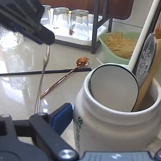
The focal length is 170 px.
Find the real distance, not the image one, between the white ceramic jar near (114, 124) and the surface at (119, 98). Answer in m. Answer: Around 0.032 m, point to point.
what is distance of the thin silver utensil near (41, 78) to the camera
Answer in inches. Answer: It's 13.5 in away.
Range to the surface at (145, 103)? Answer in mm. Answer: Approximately 125 mm.
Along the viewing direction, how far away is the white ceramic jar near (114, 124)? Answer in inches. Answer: The white ceramic jar near (114, 124) sits about 3.9 in away.
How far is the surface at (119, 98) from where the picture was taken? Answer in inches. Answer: Roughly 5.0 in from the viewpoint.
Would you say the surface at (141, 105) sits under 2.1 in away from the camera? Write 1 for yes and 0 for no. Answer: 0
